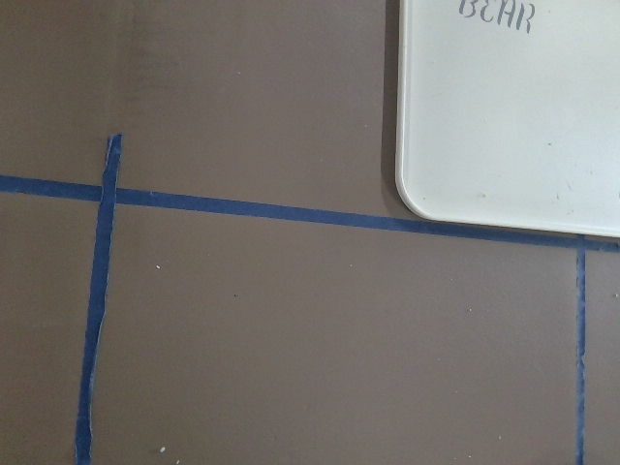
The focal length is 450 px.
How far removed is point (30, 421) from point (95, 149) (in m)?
0.167

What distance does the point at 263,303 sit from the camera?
0.312 meters

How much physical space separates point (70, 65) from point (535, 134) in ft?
1.219

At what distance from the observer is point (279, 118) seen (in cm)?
32.5

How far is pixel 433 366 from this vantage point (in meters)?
0.354

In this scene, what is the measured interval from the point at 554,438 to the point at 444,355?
13.7cm

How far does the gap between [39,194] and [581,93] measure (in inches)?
18.11

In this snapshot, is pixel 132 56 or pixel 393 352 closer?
pixel 132 56

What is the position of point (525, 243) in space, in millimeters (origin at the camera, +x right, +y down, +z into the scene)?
(187, 7, 393)

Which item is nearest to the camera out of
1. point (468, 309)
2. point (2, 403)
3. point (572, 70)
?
point (2, 403)

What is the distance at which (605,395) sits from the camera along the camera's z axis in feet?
1.356

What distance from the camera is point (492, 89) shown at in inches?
15.30

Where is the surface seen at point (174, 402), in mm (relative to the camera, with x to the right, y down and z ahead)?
(-87, 107, 289)

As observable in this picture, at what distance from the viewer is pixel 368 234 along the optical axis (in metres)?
0.343

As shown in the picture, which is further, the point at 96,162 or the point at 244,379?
the point at 244,379

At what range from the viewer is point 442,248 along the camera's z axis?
36.4 centimetres

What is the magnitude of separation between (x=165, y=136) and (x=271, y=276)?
0.118 m

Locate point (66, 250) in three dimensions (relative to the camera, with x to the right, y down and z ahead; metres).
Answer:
(-0.149, 0.009, 0.274)

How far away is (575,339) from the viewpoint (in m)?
0.405

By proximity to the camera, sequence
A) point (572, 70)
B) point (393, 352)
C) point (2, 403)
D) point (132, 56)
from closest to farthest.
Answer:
1. point (2, 403)
2. point (132, 56)
3. point (393, 352)
4. point (572, 70)

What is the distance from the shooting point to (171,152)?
29.9 centimetres

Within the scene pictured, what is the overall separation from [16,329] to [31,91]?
0.470ft

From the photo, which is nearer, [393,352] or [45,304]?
[45,304]
